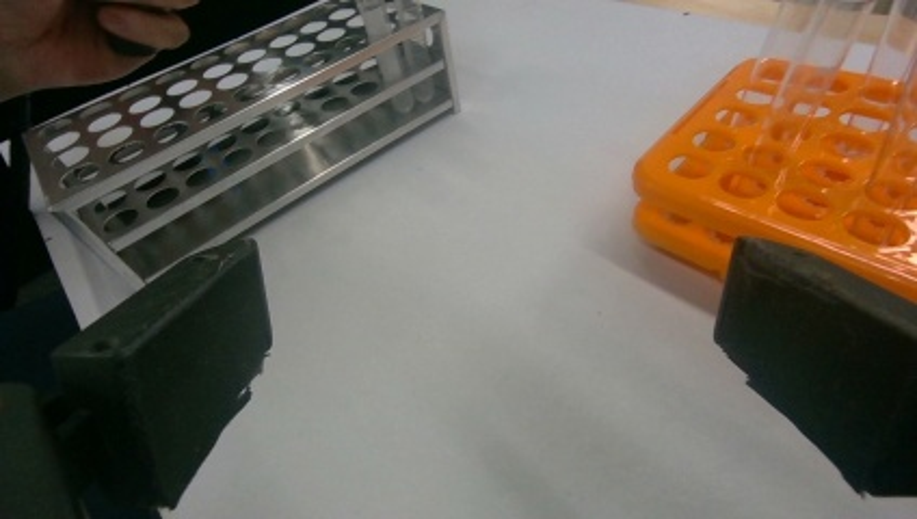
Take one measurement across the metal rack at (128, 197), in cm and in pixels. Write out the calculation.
Actual size ≈ 23.9 cm
Edge pixels: (62, 218), (448, 47)
Size in the image = √((448 − 62)² + (218 − 47)²) = 422 px
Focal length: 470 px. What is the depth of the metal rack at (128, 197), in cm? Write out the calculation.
Distance from the camera = focal length × actual size / size in the image = 470 × 23.9 / 422 = 26.6 cm
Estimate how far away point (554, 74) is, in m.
0.369
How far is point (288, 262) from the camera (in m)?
0.272
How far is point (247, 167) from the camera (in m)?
0.270
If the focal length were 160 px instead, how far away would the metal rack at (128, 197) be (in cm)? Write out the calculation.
Distance from the camera = focal length × actual size / size in the image = 160 × 23.9 / 422 = 9.1 cm
